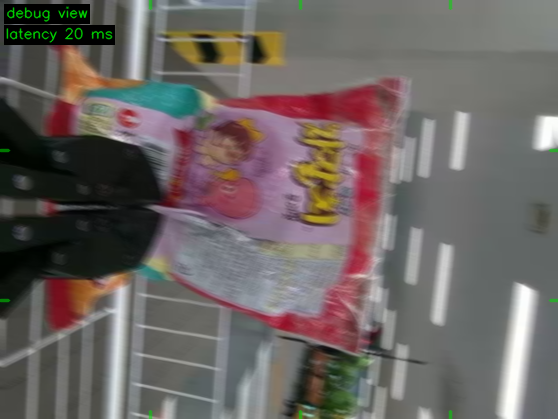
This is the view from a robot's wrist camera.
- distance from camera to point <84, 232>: 13.1 cm
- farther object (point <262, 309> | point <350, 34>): Point <350, 34>
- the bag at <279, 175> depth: 18.3 cm
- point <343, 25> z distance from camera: 122.7 cm
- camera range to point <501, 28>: 111.4 cm
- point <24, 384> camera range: 22.0 cm
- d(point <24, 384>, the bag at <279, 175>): 21.5 cm
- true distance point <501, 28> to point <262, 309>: 133.9 cm
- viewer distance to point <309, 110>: 21.6 cm
